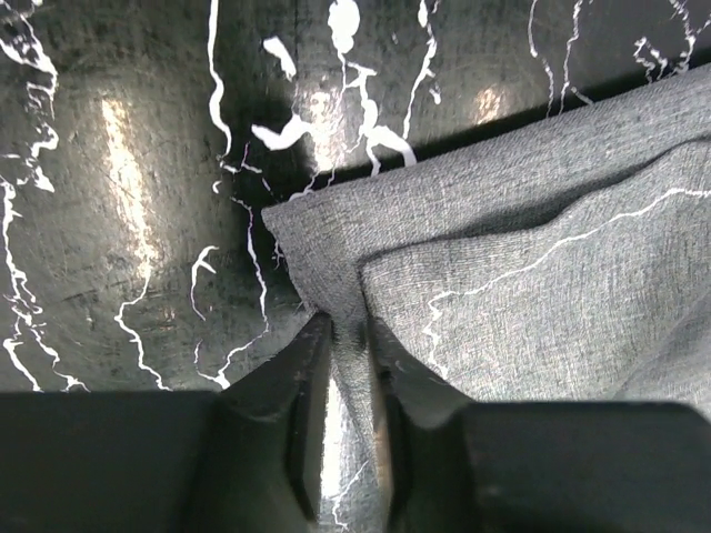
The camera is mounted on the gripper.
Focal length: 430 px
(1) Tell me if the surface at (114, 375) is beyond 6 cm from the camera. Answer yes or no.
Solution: Yes.
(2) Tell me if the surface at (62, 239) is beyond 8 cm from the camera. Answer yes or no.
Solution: Yes.
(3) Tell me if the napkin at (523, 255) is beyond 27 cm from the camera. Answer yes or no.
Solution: No.
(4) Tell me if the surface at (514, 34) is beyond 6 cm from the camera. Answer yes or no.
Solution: Yes.
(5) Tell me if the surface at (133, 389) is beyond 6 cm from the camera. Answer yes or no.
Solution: Yes.
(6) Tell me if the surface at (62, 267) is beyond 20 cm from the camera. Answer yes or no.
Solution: No.
